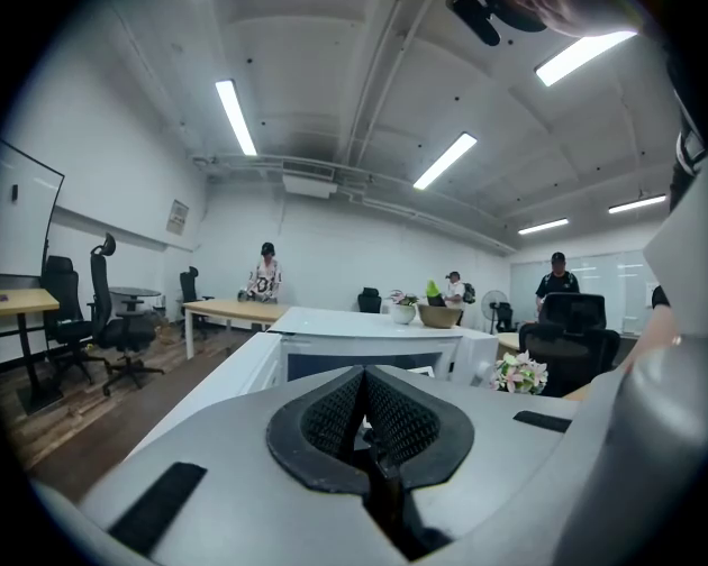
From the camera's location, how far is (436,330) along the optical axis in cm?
33.5

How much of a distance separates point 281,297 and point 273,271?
0.741m

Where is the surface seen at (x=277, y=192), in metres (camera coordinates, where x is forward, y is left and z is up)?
(3.094, 1.587, 1.856)

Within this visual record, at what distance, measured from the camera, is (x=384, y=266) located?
138.65 inches

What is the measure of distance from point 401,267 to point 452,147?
2.458m

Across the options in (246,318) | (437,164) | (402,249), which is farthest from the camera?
(402,249)

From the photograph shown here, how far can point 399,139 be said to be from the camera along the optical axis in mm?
2261

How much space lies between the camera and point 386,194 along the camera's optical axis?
3.468m

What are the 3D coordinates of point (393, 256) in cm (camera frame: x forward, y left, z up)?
(356.9, -85.7, 57.1)

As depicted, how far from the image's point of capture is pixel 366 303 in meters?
3.160

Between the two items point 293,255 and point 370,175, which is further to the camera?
point 293,255

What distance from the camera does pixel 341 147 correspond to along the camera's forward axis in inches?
93.81

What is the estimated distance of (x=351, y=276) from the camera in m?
3.374

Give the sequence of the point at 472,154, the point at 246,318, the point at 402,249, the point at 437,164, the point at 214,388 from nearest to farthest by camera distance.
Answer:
the point at 214,388
the point at 246,318
the point at 437,164
the point at 472,154
the point at 402,249

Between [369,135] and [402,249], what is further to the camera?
[402,249]

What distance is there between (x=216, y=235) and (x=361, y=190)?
298.6 cm

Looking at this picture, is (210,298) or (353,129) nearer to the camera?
(353,129)

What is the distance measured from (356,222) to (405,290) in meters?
1.776

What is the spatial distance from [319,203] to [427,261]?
2.702 meters

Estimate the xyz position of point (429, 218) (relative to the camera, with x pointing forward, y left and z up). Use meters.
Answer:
(3.281, -1.599, 1.374)

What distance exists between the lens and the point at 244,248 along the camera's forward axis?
2957mm

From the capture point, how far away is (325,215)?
3296 mm

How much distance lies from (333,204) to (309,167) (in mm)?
957
